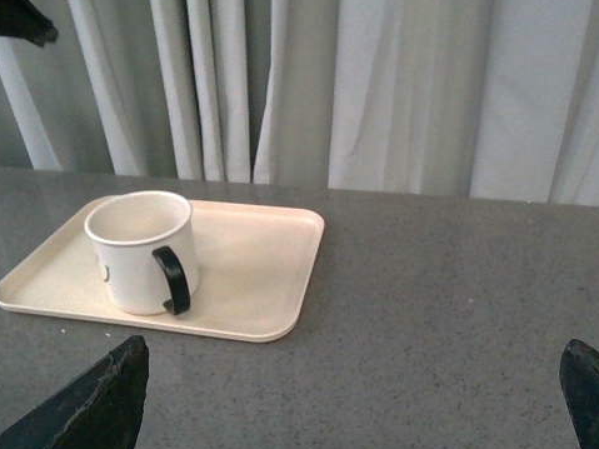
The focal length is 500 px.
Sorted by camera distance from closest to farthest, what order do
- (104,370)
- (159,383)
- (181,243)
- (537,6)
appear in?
(104,370), (159,383), (181,243), (537,6)

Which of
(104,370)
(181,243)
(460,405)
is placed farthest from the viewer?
(181,243)

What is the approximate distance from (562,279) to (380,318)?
0.20m

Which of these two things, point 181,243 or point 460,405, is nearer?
point 460,405

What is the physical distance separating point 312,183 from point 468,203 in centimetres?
21.6

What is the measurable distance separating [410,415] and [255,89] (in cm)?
44.8

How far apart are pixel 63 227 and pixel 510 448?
1.717 feet

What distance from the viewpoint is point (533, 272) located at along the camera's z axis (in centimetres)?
52.0

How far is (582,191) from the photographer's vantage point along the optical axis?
0.62 m

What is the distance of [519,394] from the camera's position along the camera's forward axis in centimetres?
38.0

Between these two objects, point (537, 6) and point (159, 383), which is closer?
point (159, 383)

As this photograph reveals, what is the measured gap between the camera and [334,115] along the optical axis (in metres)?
0.63

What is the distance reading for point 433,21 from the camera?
54.8cm

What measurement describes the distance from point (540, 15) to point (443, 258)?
27.2 centimetres

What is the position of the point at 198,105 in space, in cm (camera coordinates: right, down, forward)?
(-13.5, -15.9, 67.6)

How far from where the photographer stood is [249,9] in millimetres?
598

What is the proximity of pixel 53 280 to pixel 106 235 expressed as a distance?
109 millimetres

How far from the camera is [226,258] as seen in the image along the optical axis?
0.55 meters

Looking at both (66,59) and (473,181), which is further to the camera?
(66,59)

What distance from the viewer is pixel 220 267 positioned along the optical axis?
539 millimetres

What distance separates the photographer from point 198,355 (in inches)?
16.78

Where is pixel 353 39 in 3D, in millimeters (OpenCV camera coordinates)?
(60, -207, 560)

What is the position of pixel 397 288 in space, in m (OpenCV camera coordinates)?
(0.099, 0.065, 0.501)
